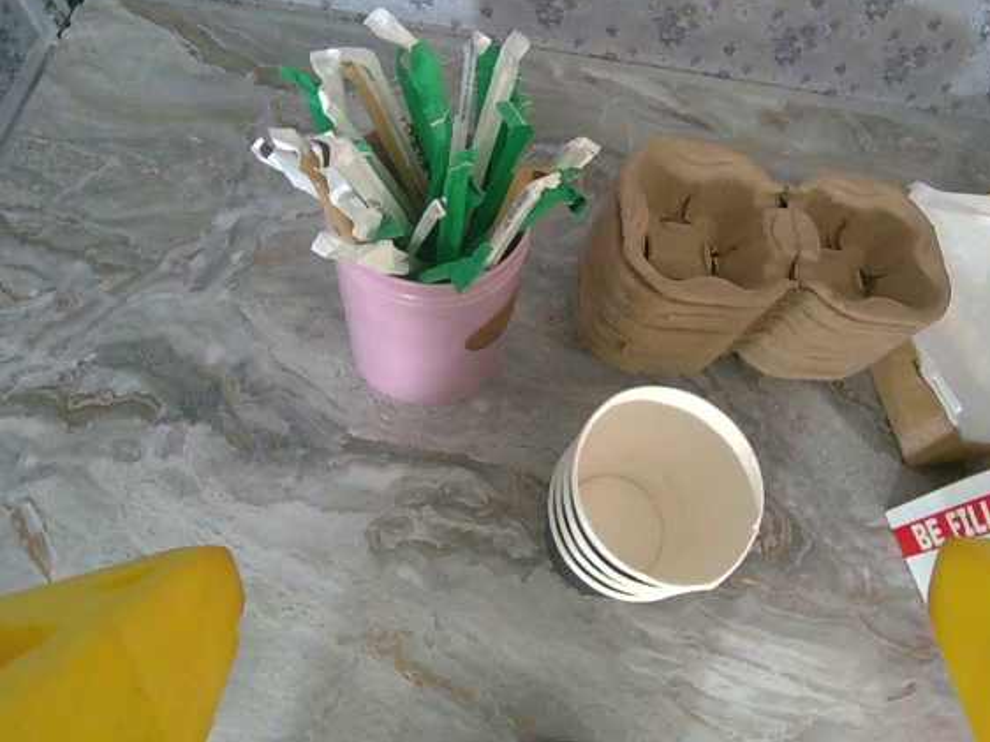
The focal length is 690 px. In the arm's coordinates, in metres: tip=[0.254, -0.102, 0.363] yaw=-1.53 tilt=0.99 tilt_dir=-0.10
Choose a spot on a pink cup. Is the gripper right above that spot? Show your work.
Pink cup: pixel (428, 330)
Where the gripper would land: (456, 686)
Gap right in the image ≈ -0.034 m
Gap up in the image ≈ 0.164 m
Image right, in the arm's axes = (cos(yaw), sin(yaw)) = (cos(-1.53), sin(-1.53)) = (0.041, -0.999)
Image up, in the arm's axes = (-sin(yaw), cos(yaw)) = (0.999, 0.041)
Move = gap right × image right + gap up × image up = -0.034 × (0.041, -0.999) + 0.164 × (0.999, 0.041) = (0.162, 0.041) m
New position = tip + move = (0.254, -0.102) + (0.162, 0.041) = (0.416, -0.061) m
Length of the move = √(0.162² + 0.041²) = 0.167 m
Lined up (within 0.02 m)? 0.167 ≥ 0.02, so no
